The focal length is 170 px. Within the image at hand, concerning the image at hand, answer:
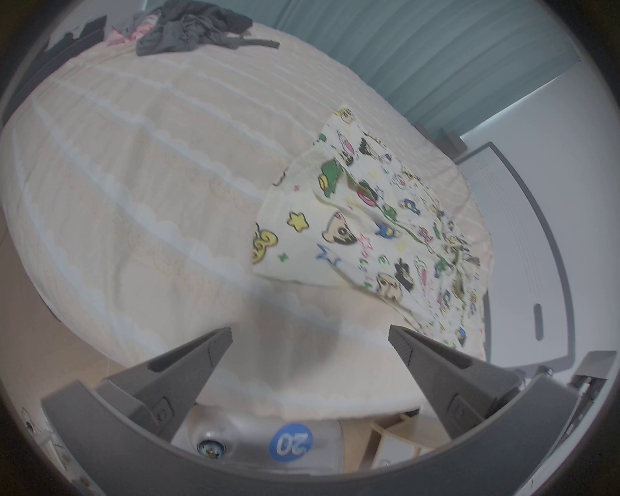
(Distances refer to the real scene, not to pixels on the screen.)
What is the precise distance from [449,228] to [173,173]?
587mm

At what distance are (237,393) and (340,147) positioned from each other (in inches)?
13.23

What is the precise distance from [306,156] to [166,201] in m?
0.133

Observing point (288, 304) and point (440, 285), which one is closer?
point (288, 304)

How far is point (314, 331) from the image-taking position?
5.45 inches

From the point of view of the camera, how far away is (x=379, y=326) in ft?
0.576

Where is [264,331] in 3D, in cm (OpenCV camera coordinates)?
(-3.4, 6.4, 11.9)

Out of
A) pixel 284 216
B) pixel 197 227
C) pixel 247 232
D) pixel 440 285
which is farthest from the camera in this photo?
pixel 440 285

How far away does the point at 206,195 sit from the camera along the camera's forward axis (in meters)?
0.128

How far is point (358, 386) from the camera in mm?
143

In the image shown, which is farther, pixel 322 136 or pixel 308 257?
pixel 322 136

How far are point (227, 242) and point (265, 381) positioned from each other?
0.378 ft

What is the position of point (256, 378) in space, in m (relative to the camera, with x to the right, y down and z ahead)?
(-0.040, 0.100, 0.106)

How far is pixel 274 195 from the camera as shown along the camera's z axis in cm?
16.3

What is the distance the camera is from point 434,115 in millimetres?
1019

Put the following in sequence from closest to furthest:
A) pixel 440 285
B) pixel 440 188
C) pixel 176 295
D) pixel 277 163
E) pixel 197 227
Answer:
pixel 176 295 → pixel 197 227 → pixel 277 163 → pixel 440 285 → pixel 440 188

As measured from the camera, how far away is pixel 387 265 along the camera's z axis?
212 millimetres

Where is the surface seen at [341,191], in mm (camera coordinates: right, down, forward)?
(41, -74, 207)

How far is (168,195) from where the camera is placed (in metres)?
0.111

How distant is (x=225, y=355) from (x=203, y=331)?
2.3 cm

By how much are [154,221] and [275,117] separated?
0.213m

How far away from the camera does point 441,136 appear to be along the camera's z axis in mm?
1110
